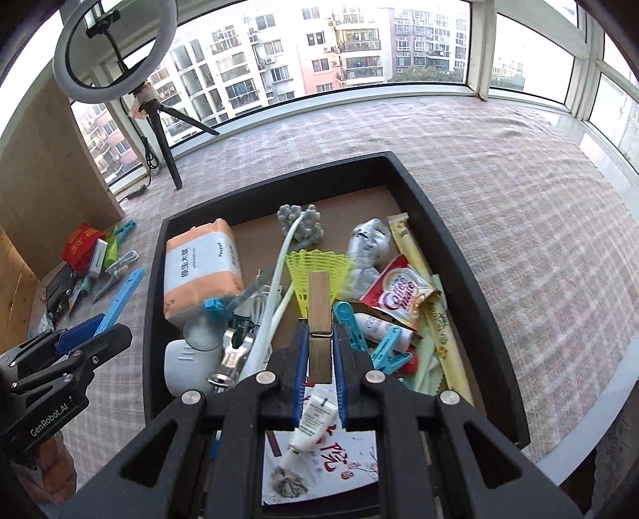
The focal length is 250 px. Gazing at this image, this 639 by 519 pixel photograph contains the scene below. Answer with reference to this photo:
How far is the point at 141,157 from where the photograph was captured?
0.410 m

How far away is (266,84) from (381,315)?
0.525m

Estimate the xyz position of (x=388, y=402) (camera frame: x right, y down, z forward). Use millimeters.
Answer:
(21, 41, 64)

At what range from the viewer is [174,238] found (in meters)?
0.260

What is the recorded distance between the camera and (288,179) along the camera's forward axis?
281mm

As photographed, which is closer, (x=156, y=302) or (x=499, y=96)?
(x=156, y=302)

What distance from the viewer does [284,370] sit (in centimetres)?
8.3

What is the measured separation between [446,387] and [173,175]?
0.521 m

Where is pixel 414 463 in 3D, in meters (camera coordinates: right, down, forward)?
(0.022, 0.046, 0.041)

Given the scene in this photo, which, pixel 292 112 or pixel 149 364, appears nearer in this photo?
pixel 149 364

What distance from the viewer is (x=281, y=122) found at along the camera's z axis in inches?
18.21

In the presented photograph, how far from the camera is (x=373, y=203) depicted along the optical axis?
297mm

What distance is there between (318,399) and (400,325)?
0.092 meters

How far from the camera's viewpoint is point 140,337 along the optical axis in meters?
0.251

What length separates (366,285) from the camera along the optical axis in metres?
0.220

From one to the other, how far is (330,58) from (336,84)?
2.81 inches

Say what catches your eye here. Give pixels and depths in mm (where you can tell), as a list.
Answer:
- tissue pack (199, 271): 223 mm
- coffee creamer sachet (398, 295): 211 mm
- yellow shuttlecock (315, 266)
- wooden clothespin (319, 315): 125 mm
- white cable (278, 271)

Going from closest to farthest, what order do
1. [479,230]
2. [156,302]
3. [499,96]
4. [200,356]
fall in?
[200,356] < [156,302] < [479,230] < [499,96]
